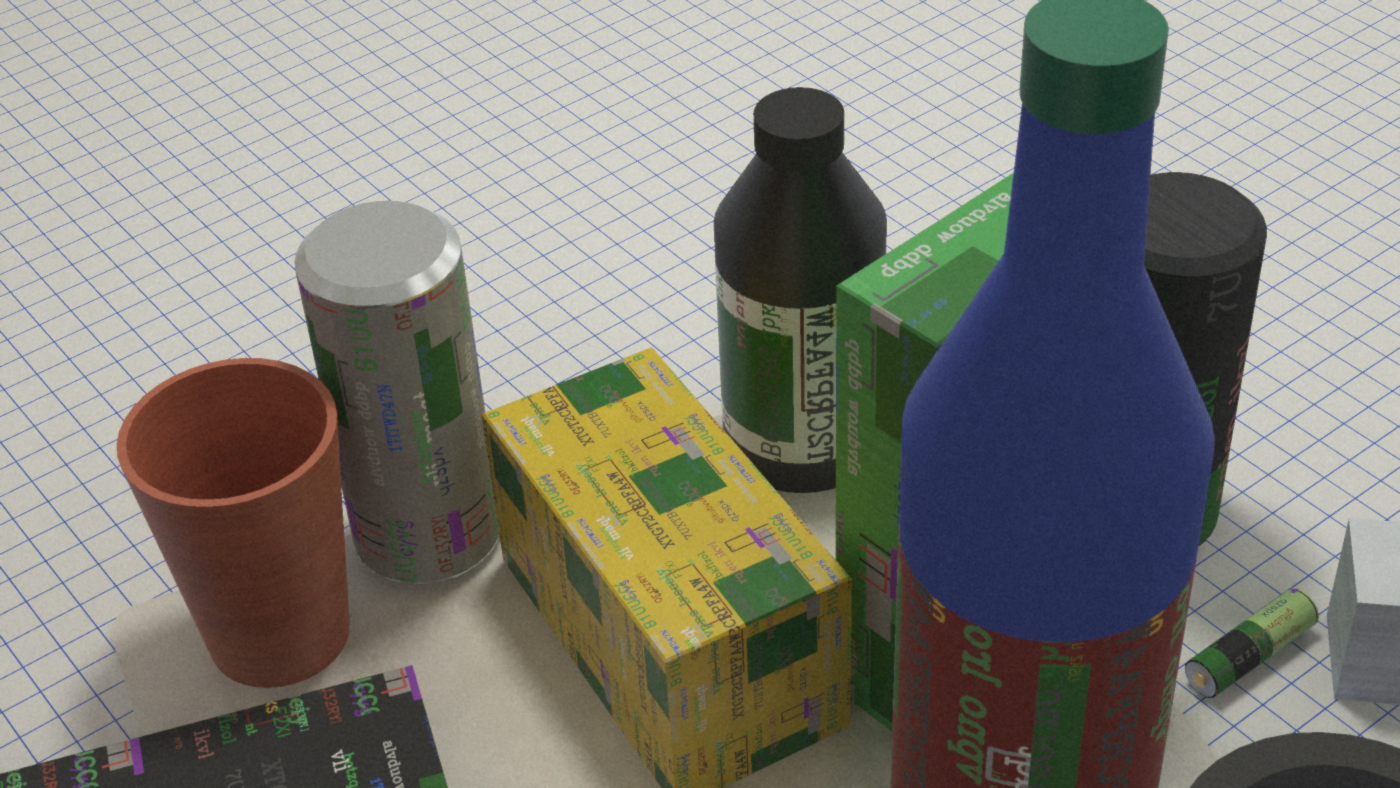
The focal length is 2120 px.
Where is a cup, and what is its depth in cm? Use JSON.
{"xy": [256, 543], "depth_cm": 65.9}
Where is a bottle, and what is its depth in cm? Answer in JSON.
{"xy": [1055, 454], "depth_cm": 48.8}
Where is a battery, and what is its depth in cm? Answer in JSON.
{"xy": [1251, 643], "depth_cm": 69.5}
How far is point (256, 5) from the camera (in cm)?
104.5
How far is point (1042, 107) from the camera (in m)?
0.448
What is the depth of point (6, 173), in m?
0.947
